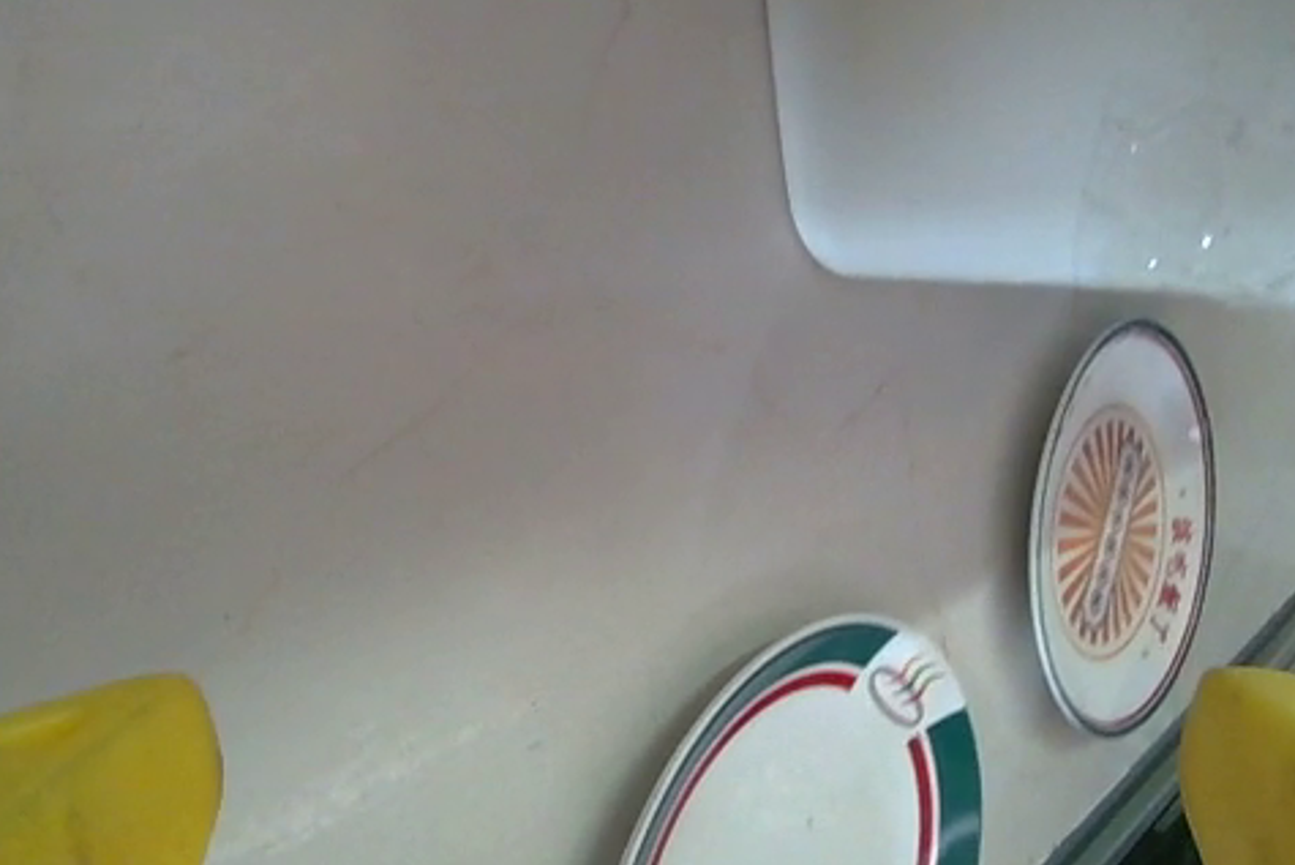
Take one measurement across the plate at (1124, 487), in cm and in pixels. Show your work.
Actual span ≈ 18.0 cm
Opposite edges: (1111, 733), (1133, 322)
Apparent span = sqrt((1133 - 1111)^2 + (733 - 322)^2) = 412 px
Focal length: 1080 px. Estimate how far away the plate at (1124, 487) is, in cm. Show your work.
Depth = focal length * actual span / apparent span = 1080 * 18.0 / 412 = 47.2 cm
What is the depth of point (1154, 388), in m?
0.50
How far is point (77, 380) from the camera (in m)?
0.19
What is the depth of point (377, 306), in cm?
23.4
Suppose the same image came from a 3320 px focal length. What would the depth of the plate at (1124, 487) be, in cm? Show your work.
Depth = focal length * actual span / apparent span = 3320 * 18.0 / 412 = 145.0 cm
